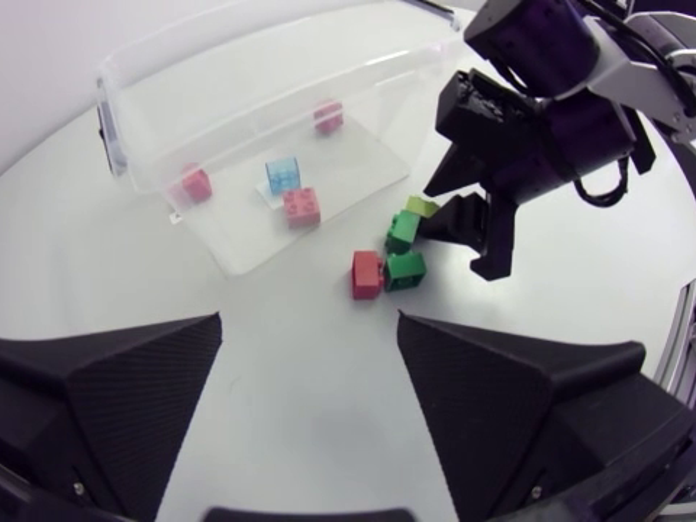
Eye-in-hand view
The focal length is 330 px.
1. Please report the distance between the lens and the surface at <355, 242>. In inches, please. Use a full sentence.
From where the picture was taken, the surface at <355, 242> is about 12.3in away.
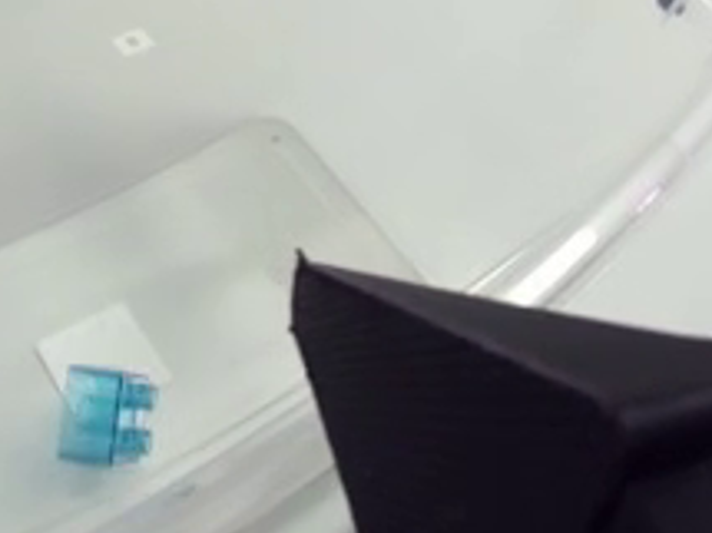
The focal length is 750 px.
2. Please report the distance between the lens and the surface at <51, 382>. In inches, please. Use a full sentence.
From where the picture was taken, the surface at <51, 382> is about 10.8in away.
